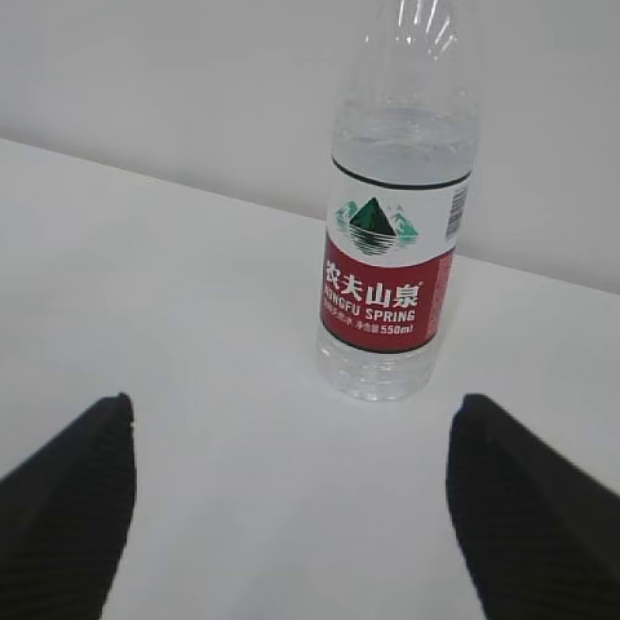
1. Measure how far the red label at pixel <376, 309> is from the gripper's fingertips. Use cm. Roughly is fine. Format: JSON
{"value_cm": 18}
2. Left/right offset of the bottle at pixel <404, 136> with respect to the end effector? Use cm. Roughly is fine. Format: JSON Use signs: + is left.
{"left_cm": -5}
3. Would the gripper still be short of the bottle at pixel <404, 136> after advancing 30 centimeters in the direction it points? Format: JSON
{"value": false}
